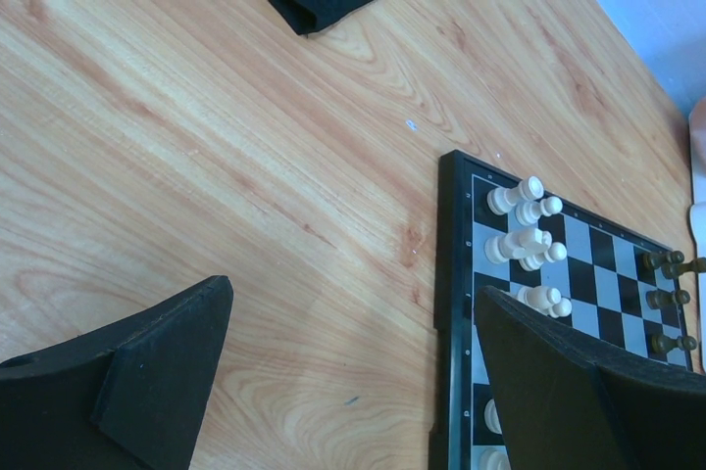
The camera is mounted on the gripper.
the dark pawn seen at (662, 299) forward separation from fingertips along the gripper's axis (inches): 4.4
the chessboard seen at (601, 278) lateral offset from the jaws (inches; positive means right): +7.4
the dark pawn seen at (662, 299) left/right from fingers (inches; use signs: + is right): +10.2
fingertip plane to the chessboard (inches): 4.1
